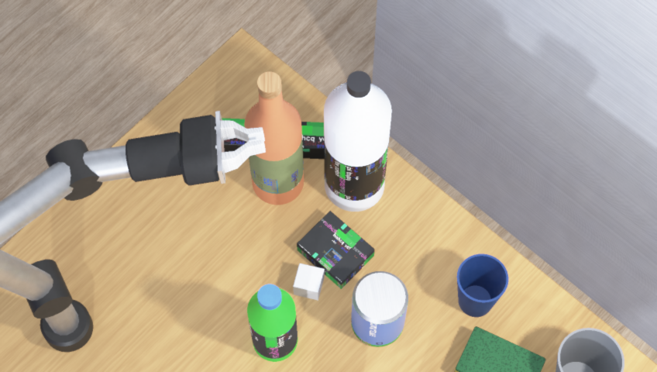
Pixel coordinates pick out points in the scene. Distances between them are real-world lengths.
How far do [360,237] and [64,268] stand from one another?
42.3 cm

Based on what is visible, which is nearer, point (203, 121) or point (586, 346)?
point (203, 121)

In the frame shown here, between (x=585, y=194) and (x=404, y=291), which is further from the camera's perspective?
(x=585, y=194)

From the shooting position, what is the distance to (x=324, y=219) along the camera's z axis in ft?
6.01

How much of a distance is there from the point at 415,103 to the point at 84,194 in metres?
1.15

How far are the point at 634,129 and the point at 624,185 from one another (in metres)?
0.19

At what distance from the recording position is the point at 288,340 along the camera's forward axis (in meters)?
1.71

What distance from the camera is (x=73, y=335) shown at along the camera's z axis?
1.75 m

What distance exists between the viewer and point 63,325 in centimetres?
171.9

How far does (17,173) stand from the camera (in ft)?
9.21

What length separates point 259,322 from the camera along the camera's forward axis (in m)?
1.65

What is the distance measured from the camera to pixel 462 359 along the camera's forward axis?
1739 millimetres

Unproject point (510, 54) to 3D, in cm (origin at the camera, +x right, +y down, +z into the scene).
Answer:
(30.9, -22.4, 219.5)

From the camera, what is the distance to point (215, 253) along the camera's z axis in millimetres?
1842

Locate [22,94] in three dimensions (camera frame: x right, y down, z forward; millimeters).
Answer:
(-686, -204, 2885)

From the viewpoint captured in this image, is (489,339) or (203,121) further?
(489,339)

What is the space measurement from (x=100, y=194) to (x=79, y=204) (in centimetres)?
3.3
